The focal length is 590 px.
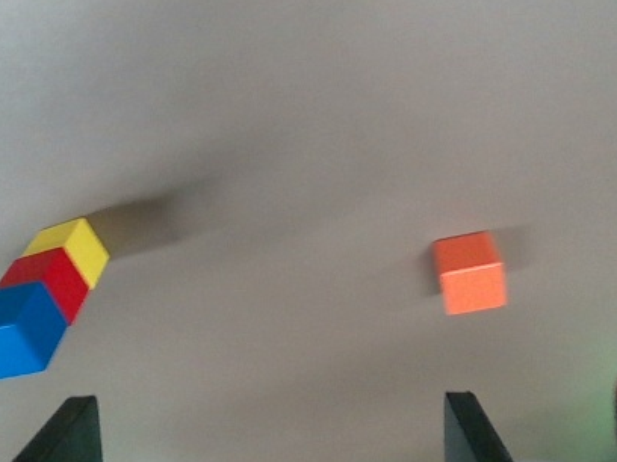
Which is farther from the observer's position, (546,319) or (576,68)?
(546,319)

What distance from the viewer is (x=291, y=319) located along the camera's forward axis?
604 mm

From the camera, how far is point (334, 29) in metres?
0.435

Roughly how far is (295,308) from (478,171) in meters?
0.226

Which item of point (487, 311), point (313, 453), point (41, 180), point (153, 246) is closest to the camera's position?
point (41, 180)

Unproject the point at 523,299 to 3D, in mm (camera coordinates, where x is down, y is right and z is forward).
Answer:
(67, 213, 583)

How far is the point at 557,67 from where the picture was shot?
0.447 meters

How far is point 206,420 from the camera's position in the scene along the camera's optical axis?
69.9 cm

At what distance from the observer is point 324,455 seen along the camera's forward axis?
0.730 meters

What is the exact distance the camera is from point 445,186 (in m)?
0.512

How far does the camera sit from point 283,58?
449 millimetres

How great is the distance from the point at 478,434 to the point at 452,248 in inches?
16.33

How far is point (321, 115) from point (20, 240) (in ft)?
1.025

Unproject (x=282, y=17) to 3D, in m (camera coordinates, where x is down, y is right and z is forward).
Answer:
(-0.161, -0.020, 0.430)

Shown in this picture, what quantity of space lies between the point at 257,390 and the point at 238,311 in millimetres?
117

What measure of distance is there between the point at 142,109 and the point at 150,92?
17 millimetres

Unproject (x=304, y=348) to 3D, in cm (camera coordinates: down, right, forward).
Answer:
(12.3, -0.4, 62.8)

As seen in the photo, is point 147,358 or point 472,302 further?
point 147,358

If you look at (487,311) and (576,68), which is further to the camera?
(487,311)

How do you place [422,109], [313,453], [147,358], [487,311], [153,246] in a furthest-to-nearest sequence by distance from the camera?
[313,453]
[147,358]
[487,311]
[153,246]
[422,109]

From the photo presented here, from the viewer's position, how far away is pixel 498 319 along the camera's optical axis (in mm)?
599

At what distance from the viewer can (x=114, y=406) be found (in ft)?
2.258

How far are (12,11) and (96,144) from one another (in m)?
0.120
